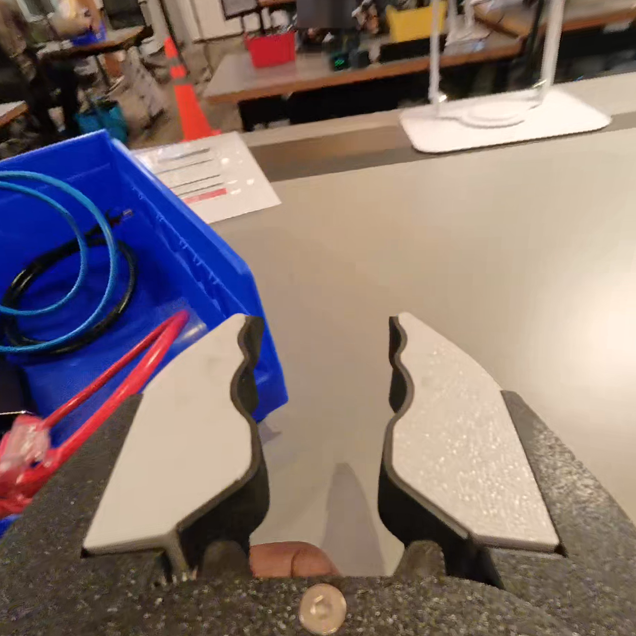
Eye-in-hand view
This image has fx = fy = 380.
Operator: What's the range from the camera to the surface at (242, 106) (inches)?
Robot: 67.4 inches
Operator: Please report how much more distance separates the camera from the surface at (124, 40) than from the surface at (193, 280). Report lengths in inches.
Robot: 125.7 inches
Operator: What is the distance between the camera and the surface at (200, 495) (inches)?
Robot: 2.6 inches
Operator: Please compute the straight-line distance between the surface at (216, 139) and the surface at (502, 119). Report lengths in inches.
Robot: 15.9 inches
